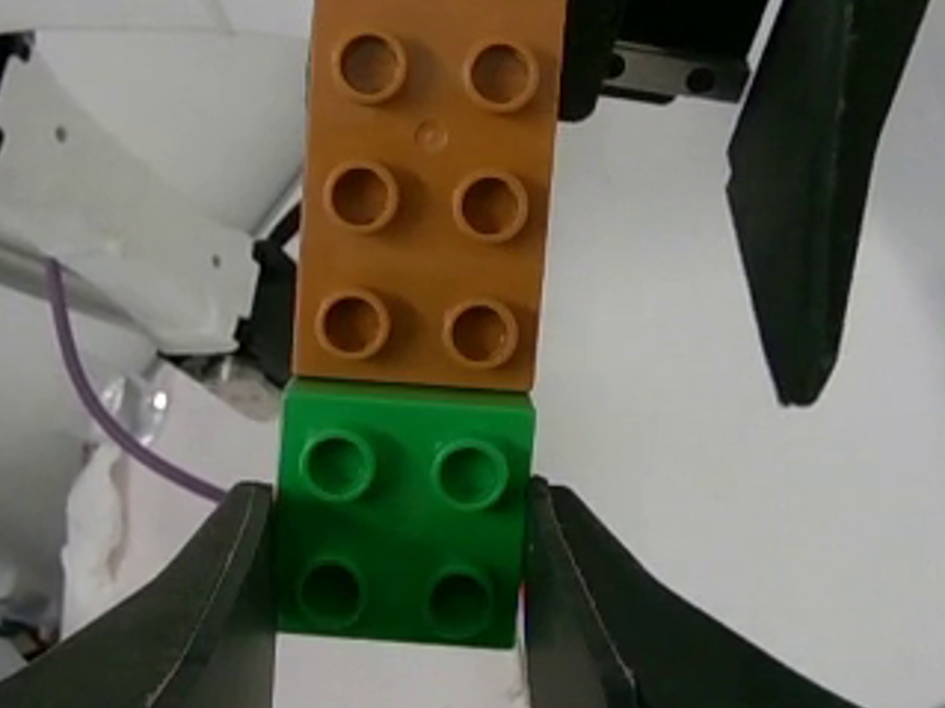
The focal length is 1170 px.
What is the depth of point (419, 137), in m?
0.143
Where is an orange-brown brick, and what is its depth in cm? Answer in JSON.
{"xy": [425, 131], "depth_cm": 14.3}
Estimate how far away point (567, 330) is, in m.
0.630
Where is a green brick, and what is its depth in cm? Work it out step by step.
Location: (401, 537)
Edge pixels: (393, 641), (410, 390)
Size in pixels = sqrt((410 - 393)**2 + (641 - 390)**2) = 252 px
Actual size ~ 3.1 cm
Depth = focal length * actual size / size in pixels = 1170 * 3.1 / 252 = 14.4 cm
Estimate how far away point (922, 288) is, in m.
0.451
